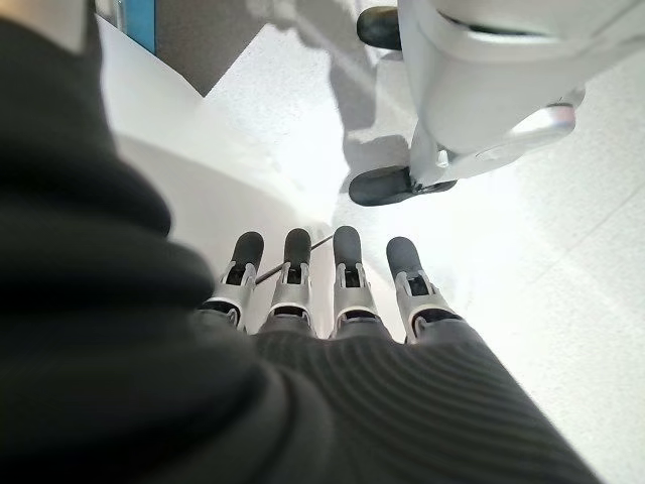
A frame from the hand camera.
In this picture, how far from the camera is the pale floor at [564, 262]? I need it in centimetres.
The camera is 48.0 centimetres from the pale floor at [564, 262].
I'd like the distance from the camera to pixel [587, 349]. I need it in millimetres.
It's about 472 millimetres away.
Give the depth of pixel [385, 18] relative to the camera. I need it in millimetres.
Roughly 475 millimetres from the viewpoint.
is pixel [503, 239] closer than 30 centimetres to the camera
no
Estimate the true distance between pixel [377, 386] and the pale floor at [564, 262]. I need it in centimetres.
Around 59.7 centimetres.
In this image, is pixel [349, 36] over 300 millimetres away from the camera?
yes
